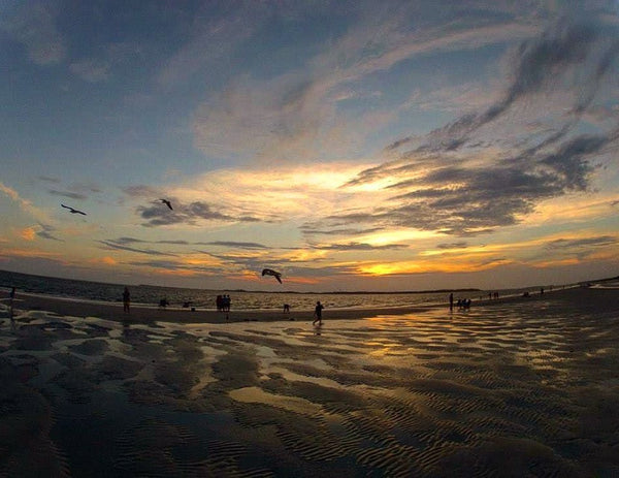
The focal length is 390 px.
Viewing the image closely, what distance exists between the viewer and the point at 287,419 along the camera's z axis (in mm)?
9461

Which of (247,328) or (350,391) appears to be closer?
(350,391)

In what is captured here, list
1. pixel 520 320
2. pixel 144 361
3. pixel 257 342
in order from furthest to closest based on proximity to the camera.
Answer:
pixel 520 320, pixel 257 342, pixel 144 361

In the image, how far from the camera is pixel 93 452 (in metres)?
7.25

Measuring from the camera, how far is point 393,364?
54.4ft

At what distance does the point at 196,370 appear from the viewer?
1471 cm

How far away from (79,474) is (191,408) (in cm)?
394

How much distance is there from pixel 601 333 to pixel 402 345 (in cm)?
1493

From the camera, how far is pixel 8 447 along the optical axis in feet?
23.9

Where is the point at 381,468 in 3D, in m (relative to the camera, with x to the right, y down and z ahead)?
(1.27, 4.07, 6.93)

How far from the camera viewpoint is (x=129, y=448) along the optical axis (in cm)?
750

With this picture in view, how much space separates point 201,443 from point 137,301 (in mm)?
73930

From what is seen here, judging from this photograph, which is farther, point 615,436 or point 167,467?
point 615,436

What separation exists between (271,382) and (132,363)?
5991mm

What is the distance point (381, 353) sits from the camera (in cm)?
1962

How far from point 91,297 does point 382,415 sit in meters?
79.8

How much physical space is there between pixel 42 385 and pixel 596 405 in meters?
16.0

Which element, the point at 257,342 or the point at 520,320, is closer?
the point at 257,342

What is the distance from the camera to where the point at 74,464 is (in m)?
6.75

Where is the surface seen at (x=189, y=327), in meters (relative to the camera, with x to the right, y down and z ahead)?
(-8.99, 6.63, 29.17)

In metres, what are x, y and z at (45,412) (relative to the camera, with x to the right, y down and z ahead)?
(-6.32, 4.16, 9.36)

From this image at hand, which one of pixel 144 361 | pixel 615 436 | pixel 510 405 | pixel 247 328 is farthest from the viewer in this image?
pixel 247 328

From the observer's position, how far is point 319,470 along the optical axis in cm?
686
